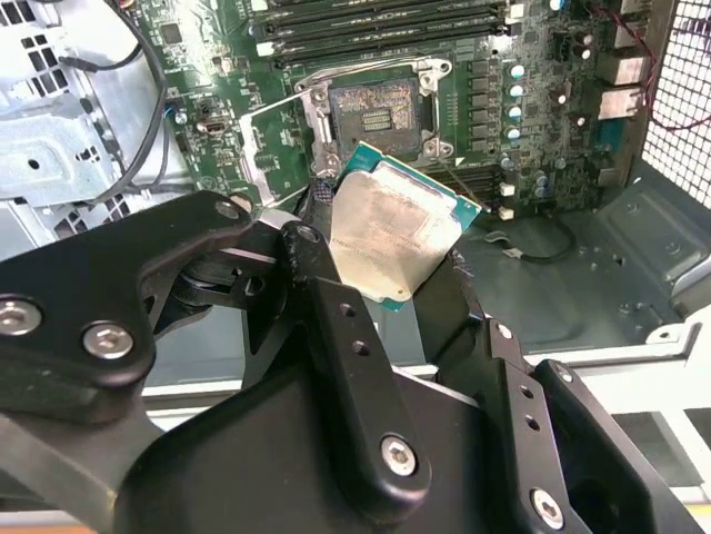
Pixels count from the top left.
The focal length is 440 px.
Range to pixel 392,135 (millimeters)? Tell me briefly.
The depth of pixel 392,135 is 305 mm.
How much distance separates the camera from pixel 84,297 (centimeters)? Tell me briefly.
The distance from the camera to pixel 84,297 is 6.4 cm.
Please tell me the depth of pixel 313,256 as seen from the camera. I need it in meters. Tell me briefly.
The distance between the lens and pixel 313,256 is 0.105 m.
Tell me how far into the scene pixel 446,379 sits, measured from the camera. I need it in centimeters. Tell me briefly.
The camera is separated from pixel 446,379 by 11.8 cm.
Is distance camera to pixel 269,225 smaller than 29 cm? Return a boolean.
True
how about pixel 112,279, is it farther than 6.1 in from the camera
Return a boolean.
False
